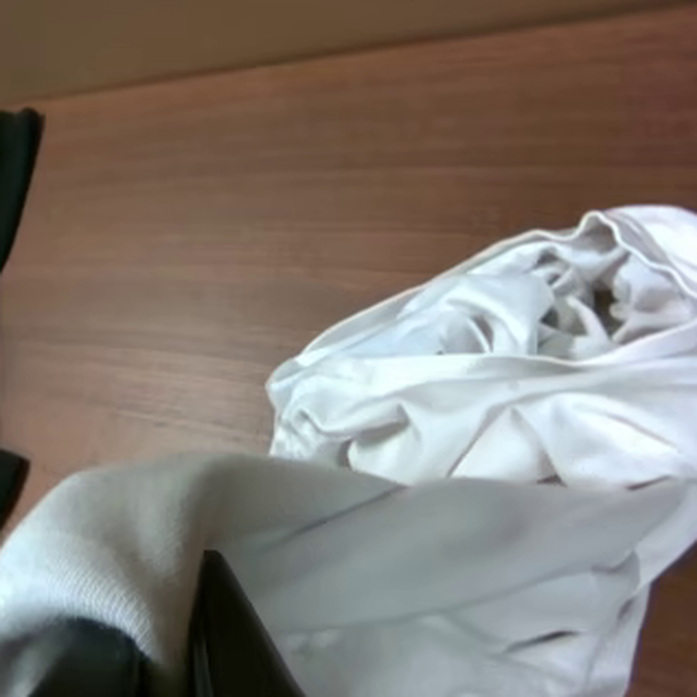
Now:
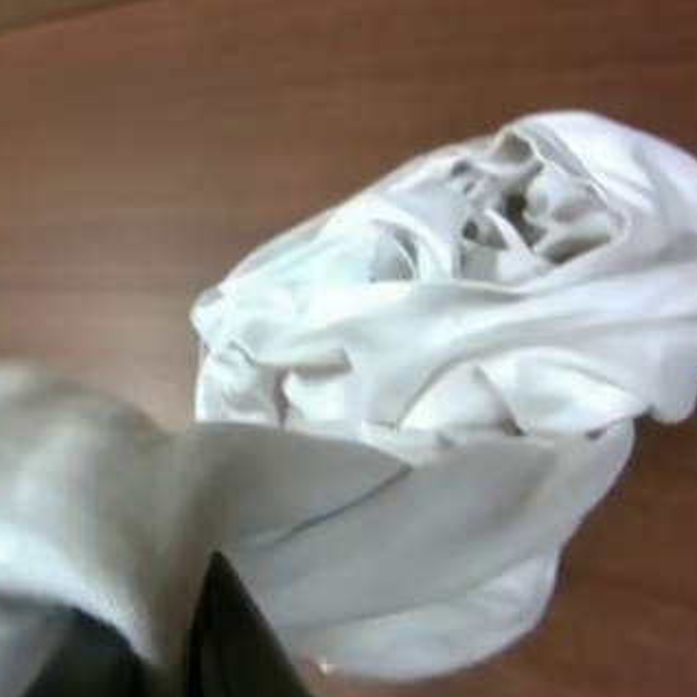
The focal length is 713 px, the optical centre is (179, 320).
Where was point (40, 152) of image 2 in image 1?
[124, 209]
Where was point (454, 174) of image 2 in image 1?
[540, 263]
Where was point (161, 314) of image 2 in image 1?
[235, 376]
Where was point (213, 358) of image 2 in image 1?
[284, 426]
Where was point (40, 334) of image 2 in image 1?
[114, 386]
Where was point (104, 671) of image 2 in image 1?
on the gripper
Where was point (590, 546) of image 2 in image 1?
[677, 658]
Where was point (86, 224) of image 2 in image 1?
[166, 282]
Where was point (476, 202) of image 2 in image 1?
[560, 292]
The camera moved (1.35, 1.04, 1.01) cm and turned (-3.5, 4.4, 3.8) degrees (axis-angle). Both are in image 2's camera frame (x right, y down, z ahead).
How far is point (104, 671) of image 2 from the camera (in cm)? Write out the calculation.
In image 1: it moves with the camera, so can't triangulate
Estimated depth ≈ 6.1 cm
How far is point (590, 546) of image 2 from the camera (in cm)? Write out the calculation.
In image 1: (677, 658)
Lens distortion: too large to triangulate
Estimated depth ≈ 27.7 cm
